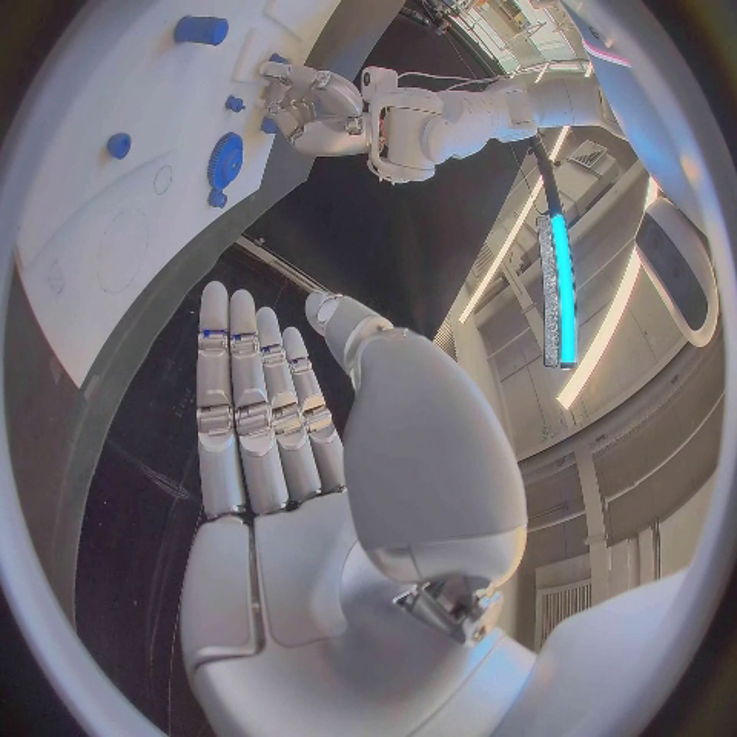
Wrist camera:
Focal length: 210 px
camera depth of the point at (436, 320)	1.5 m.
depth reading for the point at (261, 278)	0.8 m.
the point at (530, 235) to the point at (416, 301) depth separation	1.0 m.
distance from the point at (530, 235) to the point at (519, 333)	1.3 m.
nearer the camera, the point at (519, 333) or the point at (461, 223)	The point at (461, 223).
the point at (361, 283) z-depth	1.2 m.
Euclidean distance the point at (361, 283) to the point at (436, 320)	0.6 m.
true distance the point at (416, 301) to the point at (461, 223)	0.5 m.
